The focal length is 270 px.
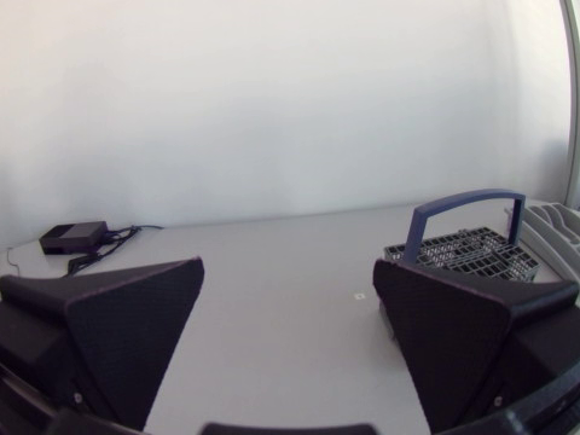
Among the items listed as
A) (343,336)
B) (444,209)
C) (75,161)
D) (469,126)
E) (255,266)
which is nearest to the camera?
(444,209)

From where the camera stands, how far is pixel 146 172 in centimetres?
73.1

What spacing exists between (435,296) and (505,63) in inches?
44.47

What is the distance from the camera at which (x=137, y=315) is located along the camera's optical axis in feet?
0.205

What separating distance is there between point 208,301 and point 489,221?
30.30 inches

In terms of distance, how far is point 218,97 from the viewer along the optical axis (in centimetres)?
66.9

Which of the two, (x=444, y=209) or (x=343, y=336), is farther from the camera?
(x=343, y=336)

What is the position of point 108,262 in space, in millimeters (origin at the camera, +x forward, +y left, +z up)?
(598, 474, -127)

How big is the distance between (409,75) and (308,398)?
819 millimetres

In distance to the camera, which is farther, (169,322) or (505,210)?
(505,210)

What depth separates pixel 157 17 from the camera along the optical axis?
552 millimetres

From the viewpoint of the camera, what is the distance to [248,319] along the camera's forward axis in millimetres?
432

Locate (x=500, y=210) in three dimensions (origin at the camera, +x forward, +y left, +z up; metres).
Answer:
(0.709, -0.695, 0.007)

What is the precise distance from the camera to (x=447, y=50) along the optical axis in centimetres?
64.5

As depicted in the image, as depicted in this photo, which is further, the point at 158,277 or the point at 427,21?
the point at 427,21

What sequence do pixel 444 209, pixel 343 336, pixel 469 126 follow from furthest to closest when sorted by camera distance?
pixel 469 126
pixel 343 336
pixel 444 209

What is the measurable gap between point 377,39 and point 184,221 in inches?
31.30

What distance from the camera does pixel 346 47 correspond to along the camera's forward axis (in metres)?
0.638

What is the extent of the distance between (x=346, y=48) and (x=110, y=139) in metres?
0.742

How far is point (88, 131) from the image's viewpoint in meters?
0.658

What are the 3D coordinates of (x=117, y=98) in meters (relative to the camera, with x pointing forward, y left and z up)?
(0.634, 0.509, 0.340)

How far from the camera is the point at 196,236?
0.732 m

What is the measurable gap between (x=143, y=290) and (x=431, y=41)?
929 millimetres
